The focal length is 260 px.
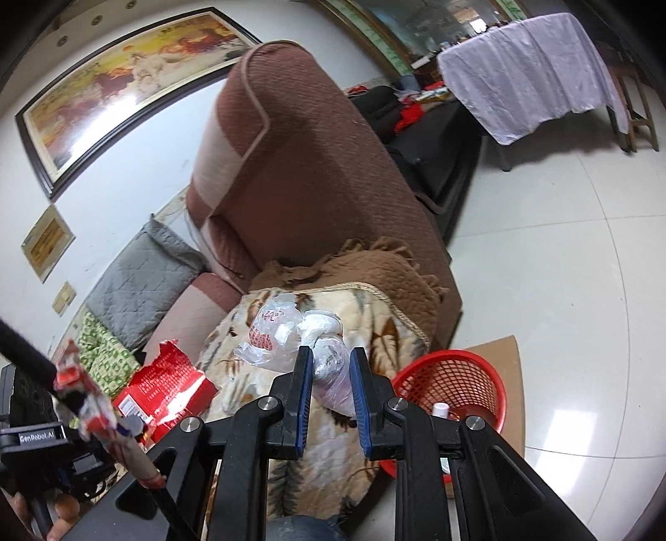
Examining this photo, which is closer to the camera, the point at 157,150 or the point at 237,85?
the point at 237,85

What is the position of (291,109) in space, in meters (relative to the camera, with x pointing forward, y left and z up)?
(0.396, 0.070, 0.339)

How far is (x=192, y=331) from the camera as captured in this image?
0.922 meters

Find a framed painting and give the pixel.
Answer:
(125, 79)

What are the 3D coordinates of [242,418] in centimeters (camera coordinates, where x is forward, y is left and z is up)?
(7.1, 2.7, -4.1)

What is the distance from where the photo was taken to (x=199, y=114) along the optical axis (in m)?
1.175

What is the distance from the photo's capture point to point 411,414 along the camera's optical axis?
0.235 ft

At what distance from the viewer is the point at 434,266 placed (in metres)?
0.619

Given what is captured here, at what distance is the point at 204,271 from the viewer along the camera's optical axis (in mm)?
1102

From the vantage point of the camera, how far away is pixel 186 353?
2.928 feet

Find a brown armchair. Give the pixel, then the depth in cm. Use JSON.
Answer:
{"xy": [316, 167], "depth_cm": 48.4}

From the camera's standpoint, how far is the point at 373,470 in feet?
1.254

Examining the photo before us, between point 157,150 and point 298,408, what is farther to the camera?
point 157,150

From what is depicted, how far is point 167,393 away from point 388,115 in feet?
7.317

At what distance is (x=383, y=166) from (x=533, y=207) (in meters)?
0.822

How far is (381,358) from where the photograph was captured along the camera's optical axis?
1.411 ft

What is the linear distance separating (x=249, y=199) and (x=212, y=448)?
797mm

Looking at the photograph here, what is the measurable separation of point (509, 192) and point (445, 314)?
86.4 centimetres

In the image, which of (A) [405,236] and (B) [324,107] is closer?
(B) [324,107]
